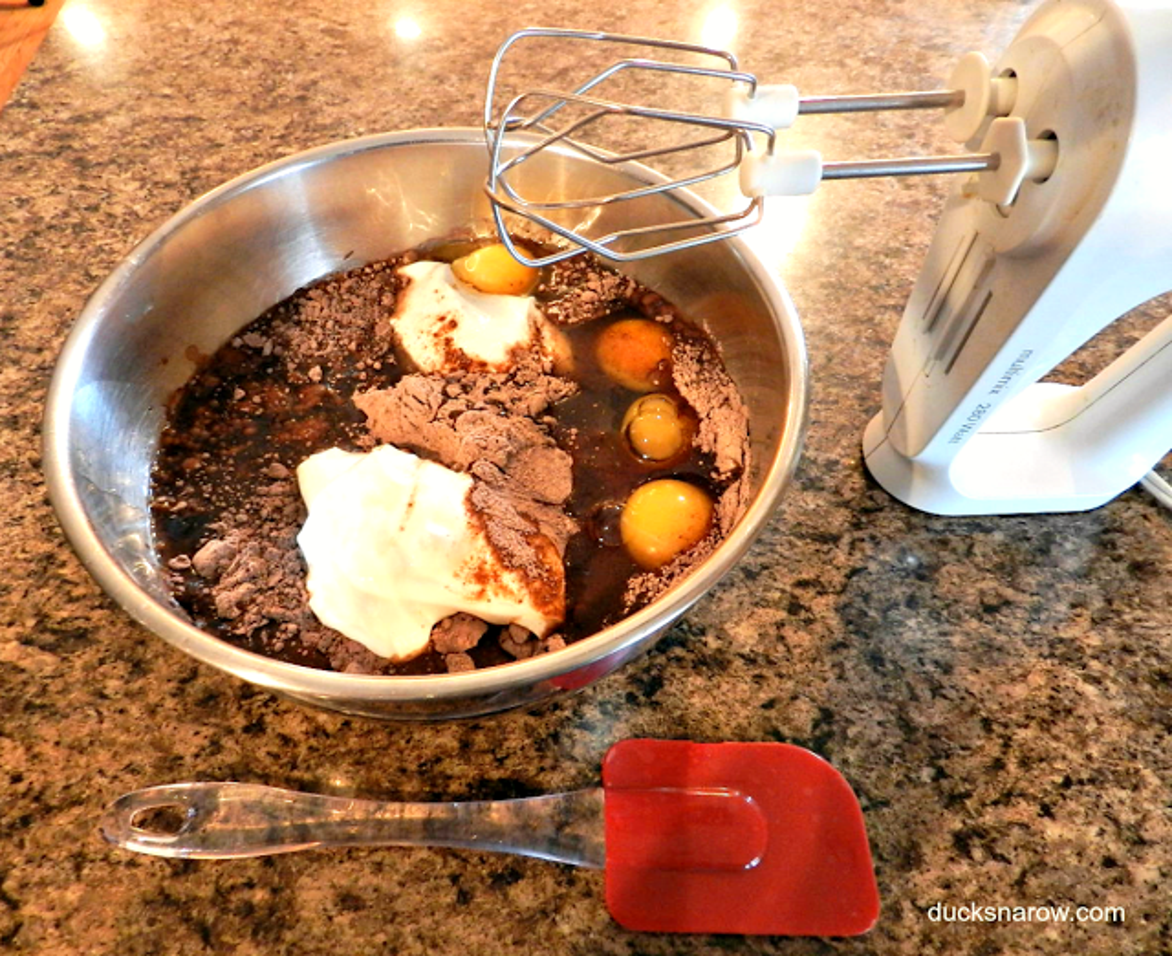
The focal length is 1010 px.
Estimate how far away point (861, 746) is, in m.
0.350
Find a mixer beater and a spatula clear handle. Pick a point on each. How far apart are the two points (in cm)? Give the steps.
Mixer beater: pixel (742, 138), depth ≈ 31.9 cm
Spatula clear handle: pixel (350, 823), depth ≈ 32.6 cm
Offset in the image plane ≈ 25.2 cm
Depth offset = 32.6 - 31.9 = 0.7 cm
Total distance = √(offset in the image plane² + depth offset²) = √(25.2² + 0.7²) = 25.2 cm
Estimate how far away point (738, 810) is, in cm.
33.1
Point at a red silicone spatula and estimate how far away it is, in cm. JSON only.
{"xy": [625, 828], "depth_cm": 32.7}
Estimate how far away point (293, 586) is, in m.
0.374
